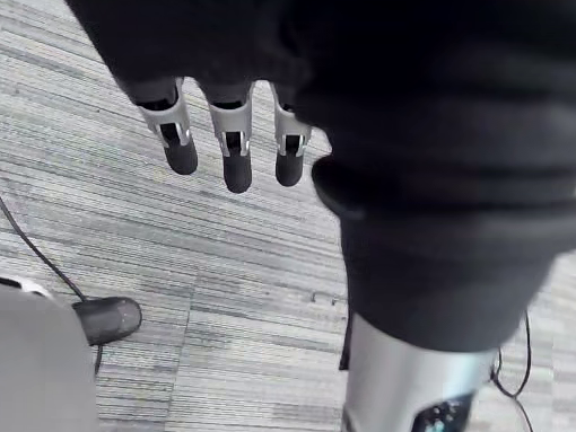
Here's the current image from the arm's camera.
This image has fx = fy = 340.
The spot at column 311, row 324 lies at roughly 0.661 m from the camera.
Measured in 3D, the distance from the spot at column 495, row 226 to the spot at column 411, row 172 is 0.017 m.
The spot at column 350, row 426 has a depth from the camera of 0.103 m.
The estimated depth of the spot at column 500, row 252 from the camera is 0.064 m.
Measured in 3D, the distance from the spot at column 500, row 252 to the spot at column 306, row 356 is 0.639 m.
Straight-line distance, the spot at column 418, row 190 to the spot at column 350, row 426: 0.078 m.
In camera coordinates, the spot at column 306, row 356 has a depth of 0.647 m.
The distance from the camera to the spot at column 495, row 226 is 0.063 m.
